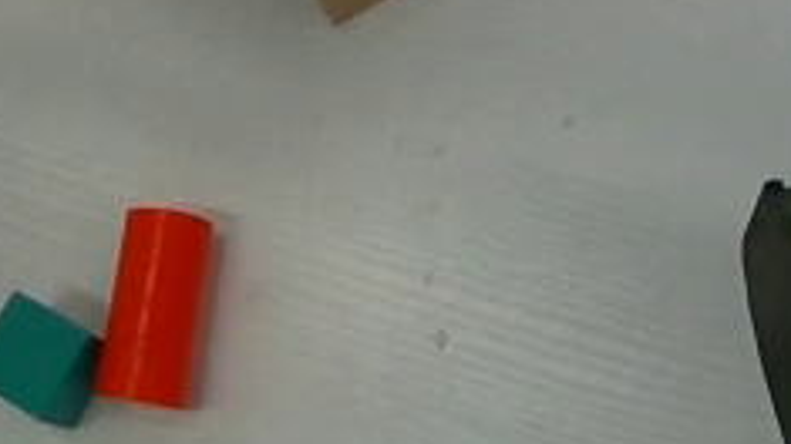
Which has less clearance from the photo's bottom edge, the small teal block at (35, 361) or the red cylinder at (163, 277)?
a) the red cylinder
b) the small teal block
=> b
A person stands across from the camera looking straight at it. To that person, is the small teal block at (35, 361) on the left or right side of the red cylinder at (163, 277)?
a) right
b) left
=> a
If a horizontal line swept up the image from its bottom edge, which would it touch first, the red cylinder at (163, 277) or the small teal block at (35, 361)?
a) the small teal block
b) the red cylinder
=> a
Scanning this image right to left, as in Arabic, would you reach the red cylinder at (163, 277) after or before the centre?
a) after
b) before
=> a
